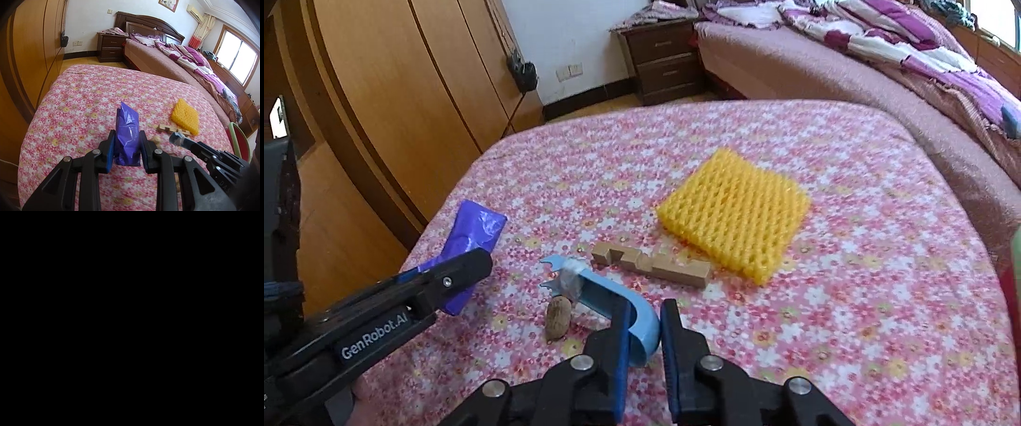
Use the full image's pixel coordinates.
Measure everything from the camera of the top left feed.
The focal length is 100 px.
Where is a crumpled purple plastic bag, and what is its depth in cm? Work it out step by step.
Pixel: (127, 130)
Endpoints: (115, 134), (139, 134)
Span in the image = 139 - 115 = 24 px
Actual span: about 2.6 cm
Distance from the camera = focal length * actual span / span in the image = 100 * 2.6 / 24 = 10.8 cm
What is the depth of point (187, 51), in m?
1.28
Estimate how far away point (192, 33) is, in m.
2.09
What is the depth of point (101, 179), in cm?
10.5
